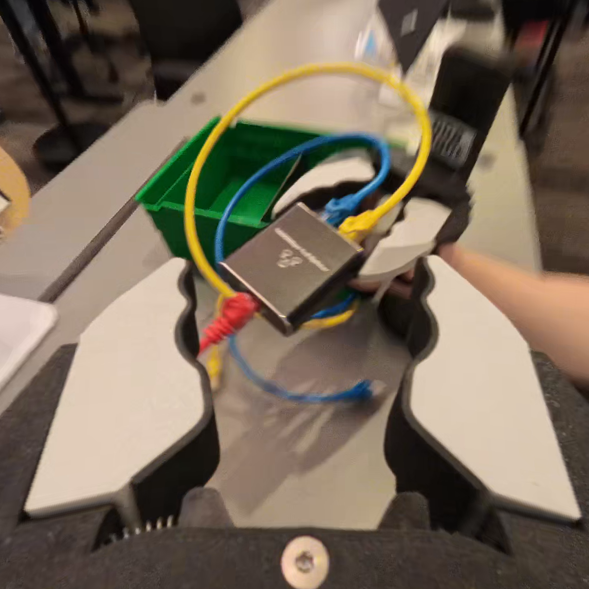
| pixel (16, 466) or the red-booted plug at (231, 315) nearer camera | pixel (16, 466) |
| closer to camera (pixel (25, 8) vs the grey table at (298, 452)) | the grey table at (298, 452) |
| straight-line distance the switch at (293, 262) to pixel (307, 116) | 0.704 m |
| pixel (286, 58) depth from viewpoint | 1.015 m |
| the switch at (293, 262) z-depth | 0.202 m |
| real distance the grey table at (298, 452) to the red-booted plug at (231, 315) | 0.216 m |
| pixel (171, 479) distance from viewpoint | 0.068 m |
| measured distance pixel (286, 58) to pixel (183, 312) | 1.104 m |
